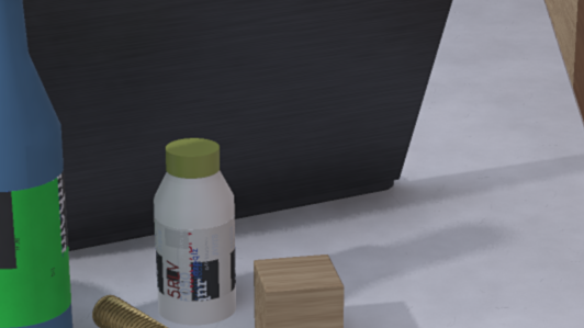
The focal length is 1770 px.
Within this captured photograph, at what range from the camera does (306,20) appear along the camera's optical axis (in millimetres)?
1049

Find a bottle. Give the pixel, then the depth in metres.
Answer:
(194, 236), 0.982 metres

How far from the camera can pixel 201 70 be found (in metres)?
1.041

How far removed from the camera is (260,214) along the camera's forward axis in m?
1.156

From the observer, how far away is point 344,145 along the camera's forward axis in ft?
3.753

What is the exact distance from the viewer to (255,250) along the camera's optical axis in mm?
1100

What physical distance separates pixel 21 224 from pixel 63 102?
0.138 meters

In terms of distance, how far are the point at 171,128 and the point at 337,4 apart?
0.124 m

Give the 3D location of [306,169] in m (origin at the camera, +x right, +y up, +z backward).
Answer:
(0.010, -0.004, -1.145)

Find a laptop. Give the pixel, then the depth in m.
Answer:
[204, 64], 1.039 m

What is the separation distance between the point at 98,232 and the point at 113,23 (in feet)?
0.551

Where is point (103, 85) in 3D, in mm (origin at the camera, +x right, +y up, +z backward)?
(-108, 45, -1016)

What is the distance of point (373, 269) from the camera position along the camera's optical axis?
1.072m

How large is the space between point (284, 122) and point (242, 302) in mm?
133

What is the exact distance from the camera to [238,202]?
3.736ft

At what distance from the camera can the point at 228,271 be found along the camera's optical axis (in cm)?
100.1
